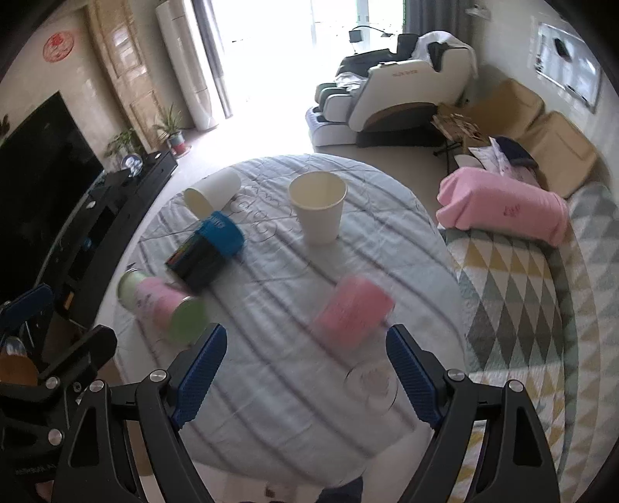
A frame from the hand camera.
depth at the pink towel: 60.8 centimeters
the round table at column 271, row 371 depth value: 25.3 centimeters
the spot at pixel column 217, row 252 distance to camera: 30.3 centimeters
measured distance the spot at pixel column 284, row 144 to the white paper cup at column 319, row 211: 180.1 centimeters
